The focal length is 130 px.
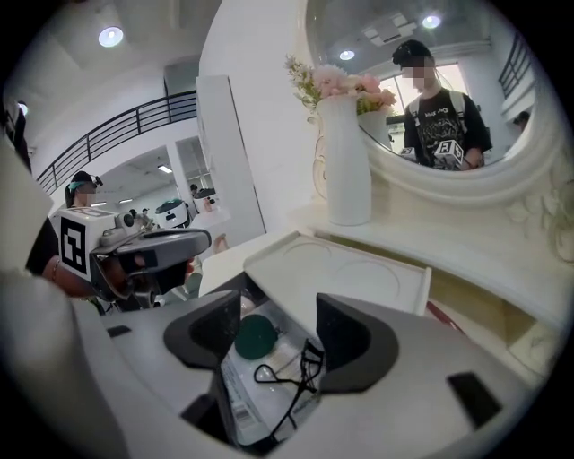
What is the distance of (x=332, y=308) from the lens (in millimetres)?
67

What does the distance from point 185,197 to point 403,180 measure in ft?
11.22

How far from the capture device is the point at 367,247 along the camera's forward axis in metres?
0.21

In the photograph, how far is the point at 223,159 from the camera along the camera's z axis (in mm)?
854

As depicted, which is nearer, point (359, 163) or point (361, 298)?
point (361, 298)

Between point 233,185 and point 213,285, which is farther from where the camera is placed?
point 233,185

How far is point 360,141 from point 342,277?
0.747 feet

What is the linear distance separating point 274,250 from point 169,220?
2.51m

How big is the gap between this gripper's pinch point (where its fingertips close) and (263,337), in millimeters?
85

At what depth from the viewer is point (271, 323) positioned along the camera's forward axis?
158mm

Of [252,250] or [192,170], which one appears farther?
[192,170]

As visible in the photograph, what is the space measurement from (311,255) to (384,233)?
13.1cm

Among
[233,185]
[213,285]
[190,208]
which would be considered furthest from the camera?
[190,208]

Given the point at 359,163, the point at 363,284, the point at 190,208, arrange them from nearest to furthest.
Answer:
the point at 363,284
the point at 359,163
the point at 190,208

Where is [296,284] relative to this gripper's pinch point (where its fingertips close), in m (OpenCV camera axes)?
(0.027, 0.021, 0.065)

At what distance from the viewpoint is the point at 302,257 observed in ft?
0.72

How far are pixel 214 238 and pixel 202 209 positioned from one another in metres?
1.36

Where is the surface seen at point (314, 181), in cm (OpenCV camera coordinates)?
(10.2, -14.8, 40.3)

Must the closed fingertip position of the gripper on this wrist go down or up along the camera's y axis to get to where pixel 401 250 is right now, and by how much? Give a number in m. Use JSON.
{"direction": "up", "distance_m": 0.022}

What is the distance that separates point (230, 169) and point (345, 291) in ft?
3.32

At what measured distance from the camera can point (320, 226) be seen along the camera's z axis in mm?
287

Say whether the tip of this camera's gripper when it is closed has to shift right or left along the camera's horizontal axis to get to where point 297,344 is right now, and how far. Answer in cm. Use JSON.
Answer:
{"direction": "right", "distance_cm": 2.5}

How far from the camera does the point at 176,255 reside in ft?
0.40

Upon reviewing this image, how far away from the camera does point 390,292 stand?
0.12m

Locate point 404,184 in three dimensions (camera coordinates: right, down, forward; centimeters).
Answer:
(22.4, -8.1, 18.9)

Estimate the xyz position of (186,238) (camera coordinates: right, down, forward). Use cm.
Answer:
(-10.2, 1.1, 12.9)

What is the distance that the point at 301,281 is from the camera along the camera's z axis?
0.17m
